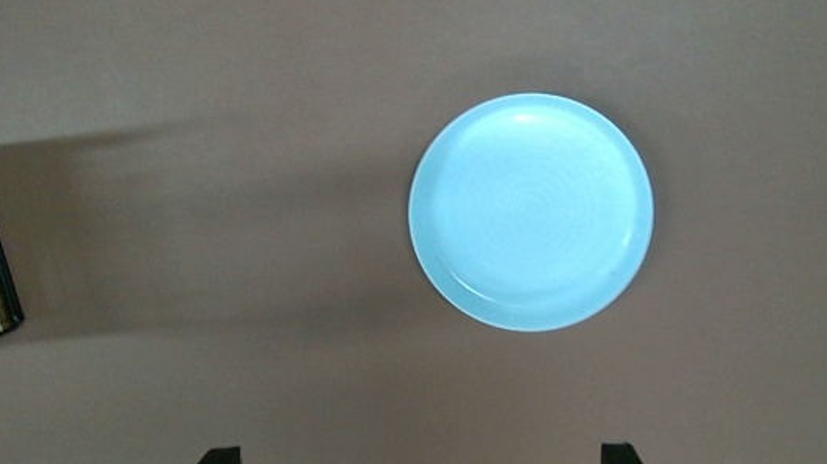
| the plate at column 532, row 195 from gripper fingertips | 333 mm |
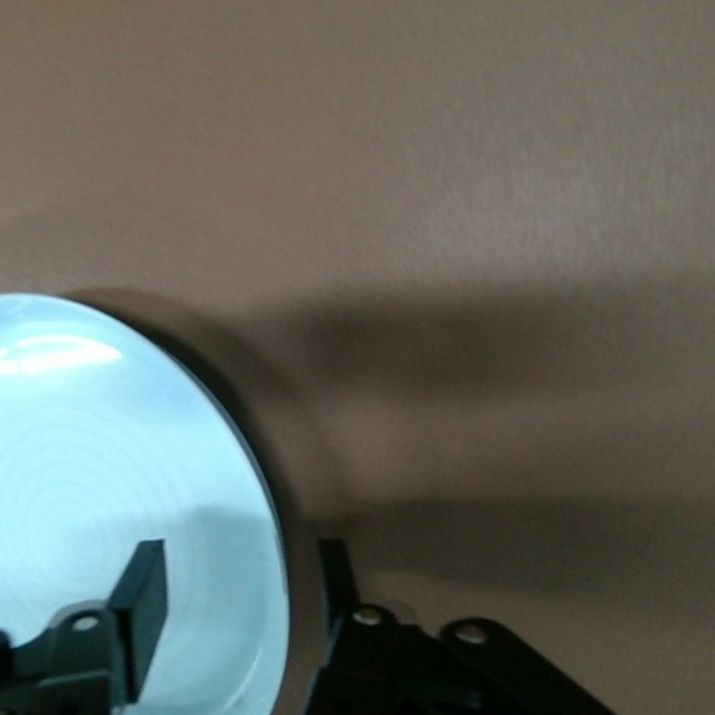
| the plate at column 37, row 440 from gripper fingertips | 100 mm |
